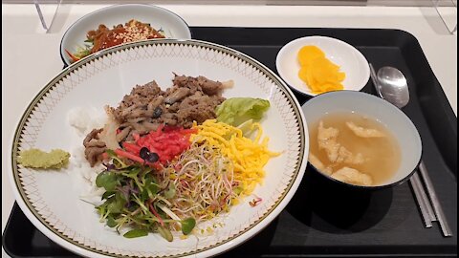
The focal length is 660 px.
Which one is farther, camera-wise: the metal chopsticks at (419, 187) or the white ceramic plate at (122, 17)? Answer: white ceramic plate
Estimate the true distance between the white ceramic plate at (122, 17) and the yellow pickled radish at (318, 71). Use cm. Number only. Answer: 23.8
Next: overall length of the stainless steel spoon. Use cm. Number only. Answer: 19.2
